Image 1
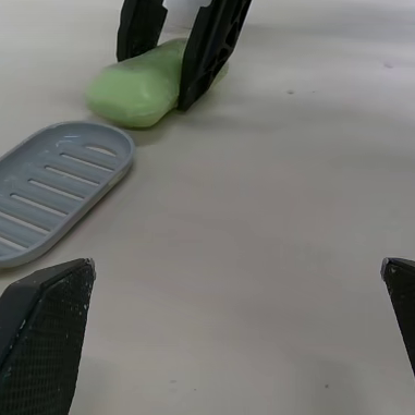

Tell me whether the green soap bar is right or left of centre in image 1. Left
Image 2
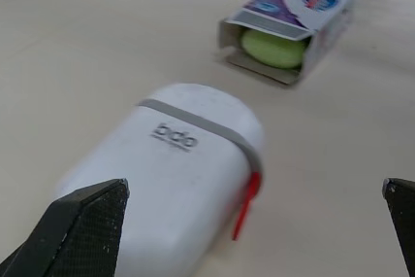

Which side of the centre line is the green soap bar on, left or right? Right
